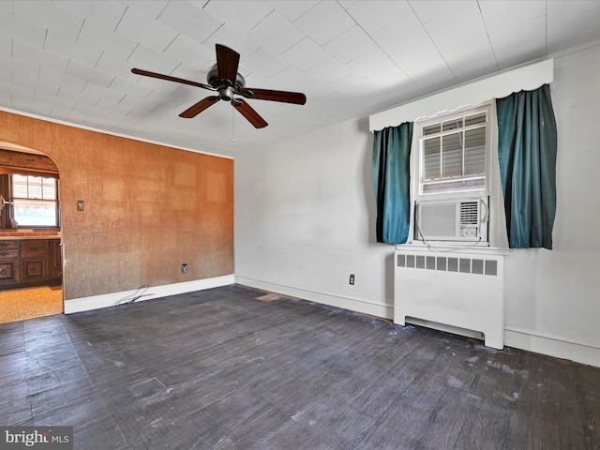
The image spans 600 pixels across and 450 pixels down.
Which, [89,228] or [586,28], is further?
[89,228]

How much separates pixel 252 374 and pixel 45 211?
20.0ft

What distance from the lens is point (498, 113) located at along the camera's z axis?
2486 mm

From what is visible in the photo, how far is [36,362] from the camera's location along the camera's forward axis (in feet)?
7.45

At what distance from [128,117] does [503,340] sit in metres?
5.04

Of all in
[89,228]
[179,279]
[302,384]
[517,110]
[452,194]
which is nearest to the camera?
[302,384]

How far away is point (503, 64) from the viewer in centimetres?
240

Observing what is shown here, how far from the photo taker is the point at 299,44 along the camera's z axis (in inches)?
84.0

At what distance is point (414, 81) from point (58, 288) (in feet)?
21.9

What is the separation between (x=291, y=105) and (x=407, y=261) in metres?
2.30

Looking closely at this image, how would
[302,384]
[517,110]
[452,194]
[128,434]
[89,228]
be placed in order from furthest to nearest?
[89,228], [452,194], [517,110], [302,384], [128,434]

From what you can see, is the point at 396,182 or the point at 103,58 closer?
the point at 103,58

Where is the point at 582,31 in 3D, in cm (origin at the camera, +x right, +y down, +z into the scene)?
(217, -149, 200)

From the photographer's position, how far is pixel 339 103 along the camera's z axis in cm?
318

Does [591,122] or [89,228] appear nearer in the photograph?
[591,122]

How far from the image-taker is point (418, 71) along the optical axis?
2.52m

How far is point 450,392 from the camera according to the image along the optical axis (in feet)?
6.03

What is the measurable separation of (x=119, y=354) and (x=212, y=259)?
2.88 m

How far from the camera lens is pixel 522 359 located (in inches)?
89.0

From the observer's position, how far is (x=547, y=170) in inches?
88.7

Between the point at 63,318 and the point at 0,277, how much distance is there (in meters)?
2.51

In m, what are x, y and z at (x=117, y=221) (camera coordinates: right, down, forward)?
(-2.87, -0.05, 4.11)

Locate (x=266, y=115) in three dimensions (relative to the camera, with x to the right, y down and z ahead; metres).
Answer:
(-0.44, -1.45, 3.46)
